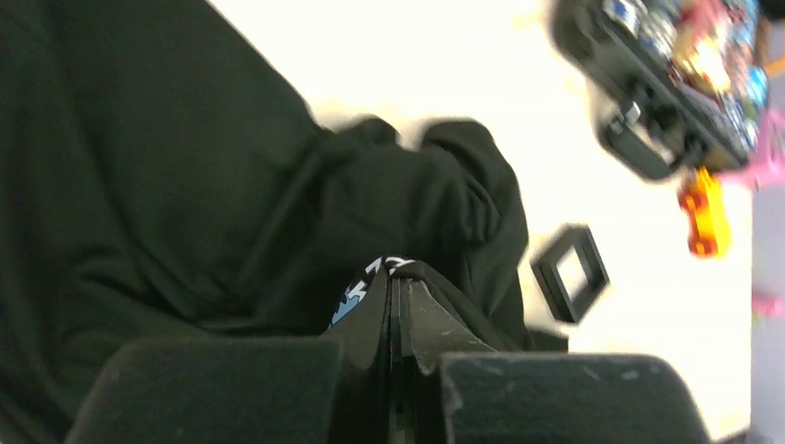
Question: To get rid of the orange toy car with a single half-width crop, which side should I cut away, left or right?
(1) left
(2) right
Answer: (2)

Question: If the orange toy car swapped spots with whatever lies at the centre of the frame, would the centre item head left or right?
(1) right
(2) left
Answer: (1)

